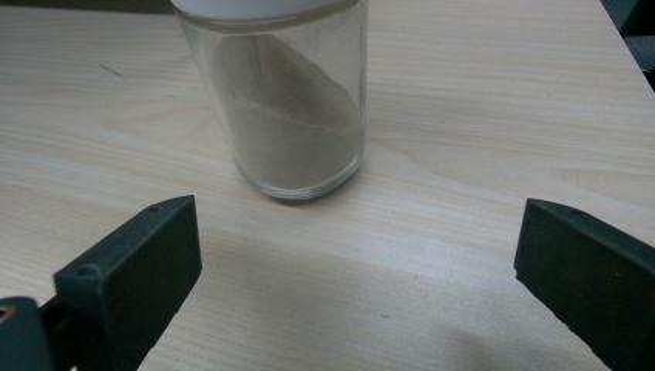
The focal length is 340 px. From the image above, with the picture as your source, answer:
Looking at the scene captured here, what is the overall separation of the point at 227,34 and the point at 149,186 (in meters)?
0.12

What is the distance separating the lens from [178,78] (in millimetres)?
270

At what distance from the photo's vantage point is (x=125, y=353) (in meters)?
0.06

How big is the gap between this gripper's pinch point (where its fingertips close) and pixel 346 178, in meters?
0.07

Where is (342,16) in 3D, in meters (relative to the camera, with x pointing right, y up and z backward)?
(0.005, 0.058, -0.116)

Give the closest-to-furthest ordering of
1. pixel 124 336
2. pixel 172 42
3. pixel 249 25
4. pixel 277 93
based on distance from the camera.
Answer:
pixel 124 336 → pixel 249 25 → pixel 277 93 → pixel 172 42

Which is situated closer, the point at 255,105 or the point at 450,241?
the point at 255,105

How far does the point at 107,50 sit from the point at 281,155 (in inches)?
10.50

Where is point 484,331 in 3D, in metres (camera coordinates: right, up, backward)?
(0.061, -0.057, -0.130)

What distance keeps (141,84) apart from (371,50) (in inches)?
7.42

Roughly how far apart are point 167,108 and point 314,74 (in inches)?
6.28

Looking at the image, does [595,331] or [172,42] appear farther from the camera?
[172,42]

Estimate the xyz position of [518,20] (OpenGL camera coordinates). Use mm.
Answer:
(170, 146, -296)

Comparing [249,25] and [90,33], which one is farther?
[90,33]

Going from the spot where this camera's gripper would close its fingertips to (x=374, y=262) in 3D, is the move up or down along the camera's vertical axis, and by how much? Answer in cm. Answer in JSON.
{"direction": "down", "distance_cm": 2.8}

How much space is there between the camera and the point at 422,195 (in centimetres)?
17.6

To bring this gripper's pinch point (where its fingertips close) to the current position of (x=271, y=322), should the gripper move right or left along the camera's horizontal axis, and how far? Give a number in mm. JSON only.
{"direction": "left", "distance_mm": 32}

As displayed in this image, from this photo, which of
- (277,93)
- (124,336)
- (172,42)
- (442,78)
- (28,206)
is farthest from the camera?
(172,42)

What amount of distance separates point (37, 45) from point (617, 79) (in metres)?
0.50

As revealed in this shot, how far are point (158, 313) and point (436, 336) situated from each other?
0.10 metres

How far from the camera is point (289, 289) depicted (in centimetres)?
14.6

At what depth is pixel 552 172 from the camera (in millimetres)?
181

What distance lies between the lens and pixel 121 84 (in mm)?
269

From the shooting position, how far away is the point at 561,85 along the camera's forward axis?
0.23 metres

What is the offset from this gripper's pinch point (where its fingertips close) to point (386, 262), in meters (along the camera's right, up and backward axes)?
(0.018, -0.028, -0.040)

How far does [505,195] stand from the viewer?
0.17 metres

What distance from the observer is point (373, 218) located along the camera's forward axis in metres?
0.17
